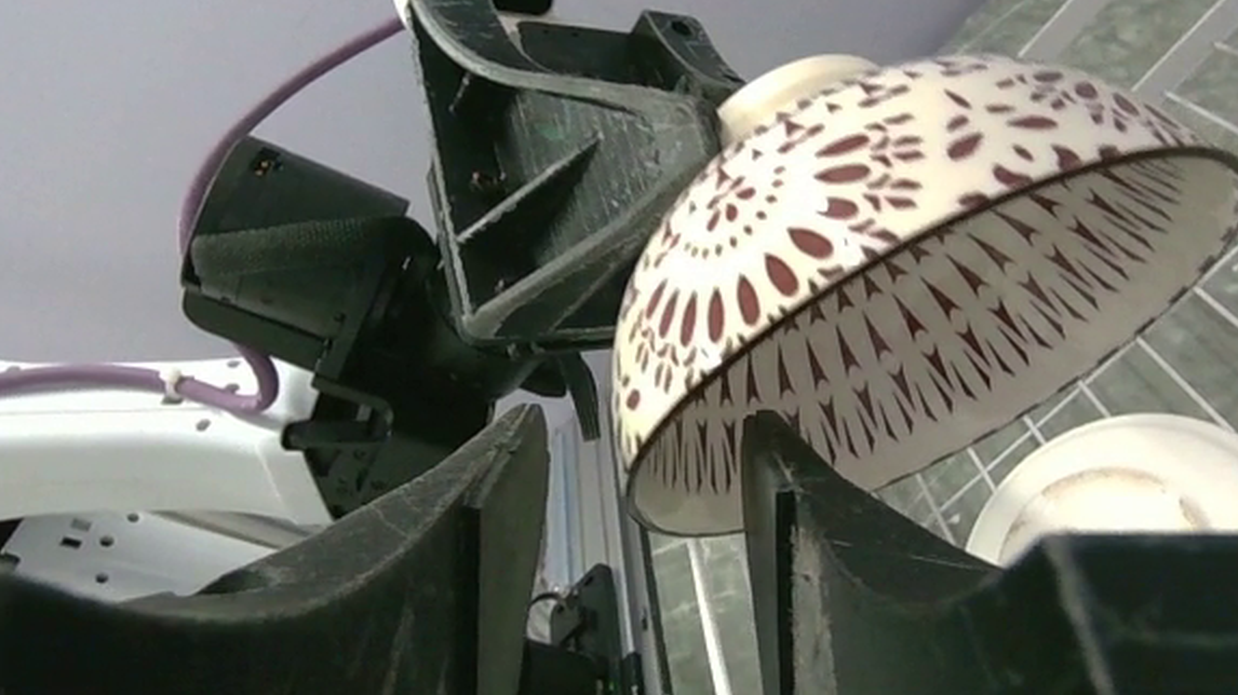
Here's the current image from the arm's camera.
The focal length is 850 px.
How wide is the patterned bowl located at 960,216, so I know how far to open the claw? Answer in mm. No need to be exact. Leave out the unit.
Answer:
86
